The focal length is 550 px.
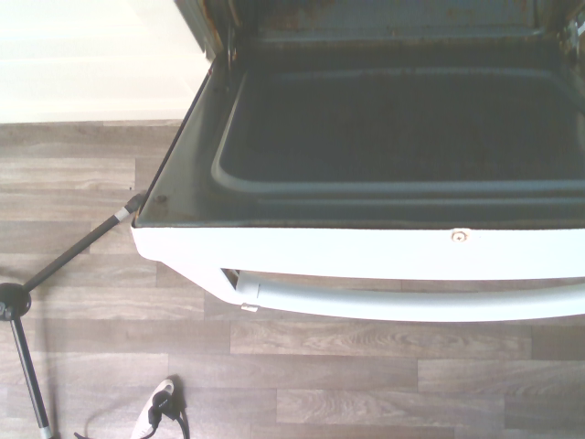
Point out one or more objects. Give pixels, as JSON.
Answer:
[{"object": "handle", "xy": [393, 305]}]

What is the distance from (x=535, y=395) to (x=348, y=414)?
1.199ft

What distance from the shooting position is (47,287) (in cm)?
115.9

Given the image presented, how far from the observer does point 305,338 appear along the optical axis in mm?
1130

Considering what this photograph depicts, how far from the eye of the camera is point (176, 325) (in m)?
1.14

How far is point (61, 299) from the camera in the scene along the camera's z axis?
1.16 meters

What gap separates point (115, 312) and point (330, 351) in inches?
17.68

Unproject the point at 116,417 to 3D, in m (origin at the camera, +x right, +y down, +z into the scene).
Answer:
(-0.360, 0.413, 1.136)

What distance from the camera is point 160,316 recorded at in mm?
1147

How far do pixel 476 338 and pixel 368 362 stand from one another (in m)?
0.22

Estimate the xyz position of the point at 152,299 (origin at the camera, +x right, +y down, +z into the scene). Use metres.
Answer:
(-0.292, 0.176, 1.149)

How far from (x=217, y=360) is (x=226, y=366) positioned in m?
0.02

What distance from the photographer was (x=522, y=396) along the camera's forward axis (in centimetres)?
109.5

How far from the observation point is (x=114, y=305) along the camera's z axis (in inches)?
45.36

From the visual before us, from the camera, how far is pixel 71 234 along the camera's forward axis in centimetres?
115.6
